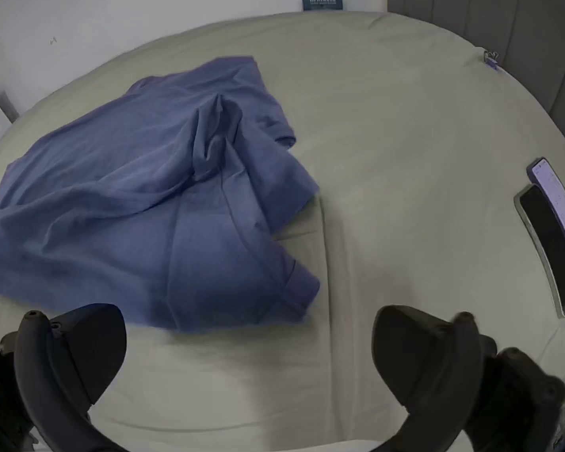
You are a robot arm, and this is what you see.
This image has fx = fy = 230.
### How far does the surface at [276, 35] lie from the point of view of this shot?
36.2cm.

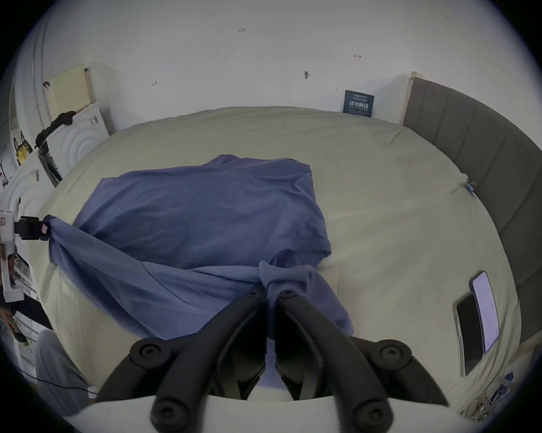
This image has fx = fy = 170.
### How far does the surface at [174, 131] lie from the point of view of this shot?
58.8cm.

